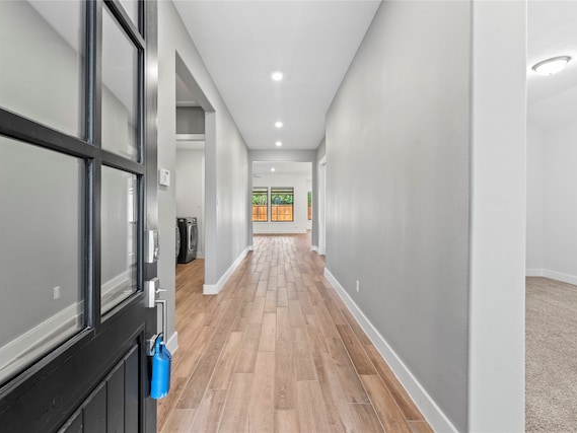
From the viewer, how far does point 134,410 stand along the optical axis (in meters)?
0.90

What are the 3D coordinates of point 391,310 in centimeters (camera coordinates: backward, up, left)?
(-201, -62, -69)

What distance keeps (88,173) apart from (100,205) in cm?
8

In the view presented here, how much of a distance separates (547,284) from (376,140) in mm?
4055

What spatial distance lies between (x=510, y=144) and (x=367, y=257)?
1.53 m

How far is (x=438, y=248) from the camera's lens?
1.42m

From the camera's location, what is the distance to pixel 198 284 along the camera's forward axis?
4392 millimetres

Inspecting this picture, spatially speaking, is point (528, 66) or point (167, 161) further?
point (528, 66)

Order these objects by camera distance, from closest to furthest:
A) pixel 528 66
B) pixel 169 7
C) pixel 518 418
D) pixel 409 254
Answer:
1. pixel 518 418
2. pixel 409 254
3. pixel 169 7
4. pixel 528 66

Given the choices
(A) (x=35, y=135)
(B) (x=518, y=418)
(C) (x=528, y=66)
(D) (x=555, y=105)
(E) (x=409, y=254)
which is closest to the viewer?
(A) (x=35, y=135)

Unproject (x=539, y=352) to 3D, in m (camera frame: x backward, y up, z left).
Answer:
(-2.18, -0.99, -1.84)

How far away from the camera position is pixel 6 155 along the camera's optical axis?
1.61 ft

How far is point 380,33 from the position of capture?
7.26 feet

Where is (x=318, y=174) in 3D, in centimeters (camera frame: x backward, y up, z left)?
(-768, 104, -77)

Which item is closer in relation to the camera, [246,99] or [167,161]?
[167,161]

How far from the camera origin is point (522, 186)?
3.91ft

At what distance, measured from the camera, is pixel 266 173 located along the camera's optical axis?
42.5 ft

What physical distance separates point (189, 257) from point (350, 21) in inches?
207

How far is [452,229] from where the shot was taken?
4.29 feet

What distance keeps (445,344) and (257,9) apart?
2493 mm

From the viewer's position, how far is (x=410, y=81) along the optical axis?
1.72m

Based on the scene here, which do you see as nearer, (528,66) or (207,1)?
(207,1)

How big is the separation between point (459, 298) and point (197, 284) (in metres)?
3.77
